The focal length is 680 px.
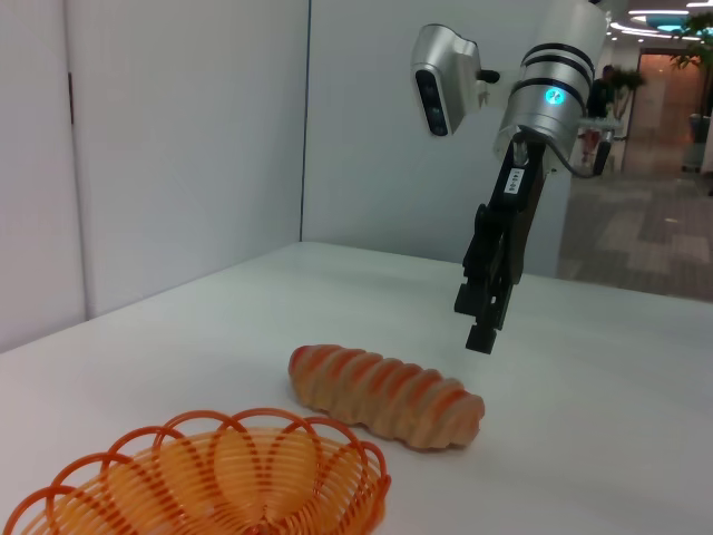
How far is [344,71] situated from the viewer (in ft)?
2.700

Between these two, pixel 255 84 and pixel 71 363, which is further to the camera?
pixel 255 84

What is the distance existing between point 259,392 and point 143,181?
0.254 metres

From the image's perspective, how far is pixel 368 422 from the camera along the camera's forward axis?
1.368ft

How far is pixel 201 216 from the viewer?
0.703 metres

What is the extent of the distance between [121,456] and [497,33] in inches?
24.57

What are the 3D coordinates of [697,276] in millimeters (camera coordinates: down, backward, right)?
(20, -2093, 1064)

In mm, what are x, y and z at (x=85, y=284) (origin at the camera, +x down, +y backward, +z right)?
(12, -583, -225)

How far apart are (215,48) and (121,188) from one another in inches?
7.08

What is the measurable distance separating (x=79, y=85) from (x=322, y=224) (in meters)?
0.399

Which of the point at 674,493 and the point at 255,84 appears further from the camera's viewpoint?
the point at 255,84

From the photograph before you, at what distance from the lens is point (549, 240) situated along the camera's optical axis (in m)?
0.802

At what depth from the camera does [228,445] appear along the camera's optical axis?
34.2 centimetres

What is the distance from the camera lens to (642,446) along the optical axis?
428mm

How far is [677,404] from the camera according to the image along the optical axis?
1.596 feet

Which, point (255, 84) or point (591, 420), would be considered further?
point (255, 84)

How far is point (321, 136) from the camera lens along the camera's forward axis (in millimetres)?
855

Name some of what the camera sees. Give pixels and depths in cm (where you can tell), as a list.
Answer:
- corridor (657, 146)
- table (535, 368): 53.8 cm
